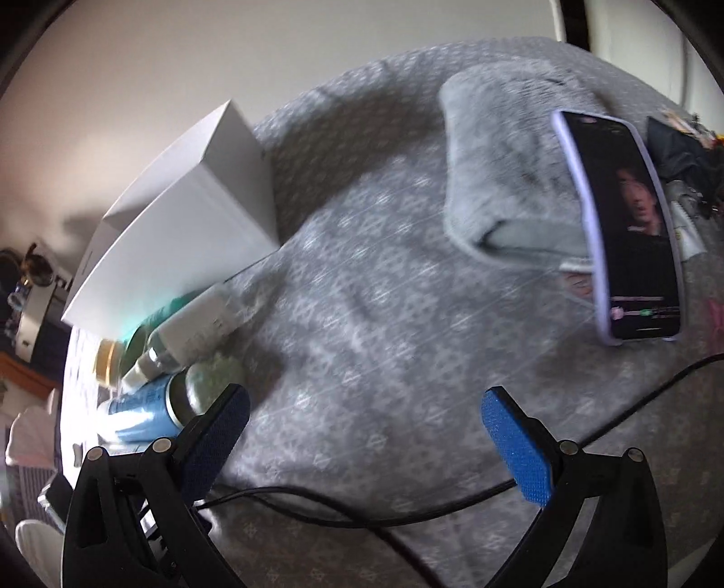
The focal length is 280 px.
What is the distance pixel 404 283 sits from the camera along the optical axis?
0.579ft

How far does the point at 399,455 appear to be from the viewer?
0.13m

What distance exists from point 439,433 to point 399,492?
0.04 m

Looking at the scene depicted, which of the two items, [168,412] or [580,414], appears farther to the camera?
[168,412]

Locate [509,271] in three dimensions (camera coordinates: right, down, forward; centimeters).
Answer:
(9.0, -2.1, 15.3)

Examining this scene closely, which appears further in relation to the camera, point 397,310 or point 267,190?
point 267,190

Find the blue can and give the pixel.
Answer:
[140, 407]

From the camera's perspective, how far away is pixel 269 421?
17.0 cm

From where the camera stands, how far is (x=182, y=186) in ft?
0.48

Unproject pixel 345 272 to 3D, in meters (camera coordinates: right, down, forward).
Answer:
(-0.012, -0.024, 0.197)

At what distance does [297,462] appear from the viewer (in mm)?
151

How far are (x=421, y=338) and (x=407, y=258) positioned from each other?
56mm

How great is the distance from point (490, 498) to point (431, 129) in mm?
305

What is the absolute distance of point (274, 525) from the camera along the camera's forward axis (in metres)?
0.13

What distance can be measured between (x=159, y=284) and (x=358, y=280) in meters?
0.18

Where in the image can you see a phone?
(629, 226)

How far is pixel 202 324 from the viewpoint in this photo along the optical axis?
0.19 meters

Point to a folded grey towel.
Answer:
(507, 149)

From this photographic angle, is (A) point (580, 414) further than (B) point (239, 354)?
No

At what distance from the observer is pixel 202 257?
0.20 metres
